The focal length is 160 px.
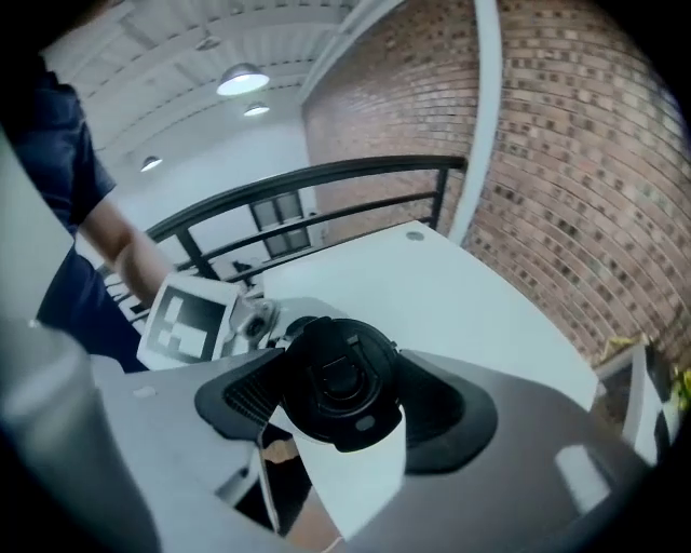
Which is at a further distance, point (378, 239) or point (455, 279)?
point (378, 239)

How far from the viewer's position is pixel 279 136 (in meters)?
2.87

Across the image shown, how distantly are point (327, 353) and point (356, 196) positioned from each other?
2.38 metres

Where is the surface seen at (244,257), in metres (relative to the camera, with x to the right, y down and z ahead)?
(-2.062, -0.293, 3.063)

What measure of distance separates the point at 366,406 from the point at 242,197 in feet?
2.25

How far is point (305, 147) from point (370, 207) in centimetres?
374.2

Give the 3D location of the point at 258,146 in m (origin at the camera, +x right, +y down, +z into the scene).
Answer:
(-1.853, -2.726, 2.770)

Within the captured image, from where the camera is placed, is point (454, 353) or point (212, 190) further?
point (212, 190)

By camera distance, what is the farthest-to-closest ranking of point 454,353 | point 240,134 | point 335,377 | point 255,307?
1. point 240,134
2. point 454,353
3. point 255,307
4. point 335,377

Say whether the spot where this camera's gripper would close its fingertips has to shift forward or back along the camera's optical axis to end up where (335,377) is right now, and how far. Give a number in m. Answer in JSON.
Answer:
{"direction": "back", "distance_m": 0.020}

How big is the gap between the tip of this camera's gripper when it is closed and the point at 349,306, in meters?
0.25

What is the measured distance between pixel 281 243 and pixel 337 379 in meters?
3.43

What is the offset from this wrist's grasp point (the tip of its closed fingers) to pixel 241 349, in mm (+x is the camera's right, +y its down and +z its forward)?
(-77, 11, 6)

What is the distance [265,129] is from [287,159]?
0.87 m

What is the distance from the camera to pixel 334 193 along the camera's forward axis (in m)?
2.86

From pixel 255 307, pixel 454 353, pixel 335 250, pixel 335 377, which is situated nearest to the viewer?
pixel 335 377

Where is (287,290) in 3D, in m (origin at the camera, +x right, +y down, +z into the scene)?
(-0.145, 0.047, 0.405)

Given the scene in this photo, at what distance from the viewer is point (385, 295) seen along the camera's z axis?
36.3 centimetres

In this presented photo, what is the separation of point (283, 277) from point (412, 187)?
1.34 meters

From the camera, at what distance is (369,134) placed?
143.7 centimetres

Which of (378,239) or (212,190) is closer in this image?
(378,239)

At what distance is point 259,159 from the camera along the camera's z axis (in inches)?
114.80

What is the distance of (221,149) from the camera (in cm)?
241.8

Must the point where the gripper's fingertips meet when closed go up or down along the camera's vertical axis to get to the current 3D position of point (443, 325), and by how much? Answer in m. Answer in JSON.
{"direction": "down", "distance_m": 0.056}

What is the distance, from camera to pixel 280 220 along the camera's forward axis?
334.0 cm

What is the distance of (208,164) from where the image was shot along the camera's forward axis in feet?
7.93

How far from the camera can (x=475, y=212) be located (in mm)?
834
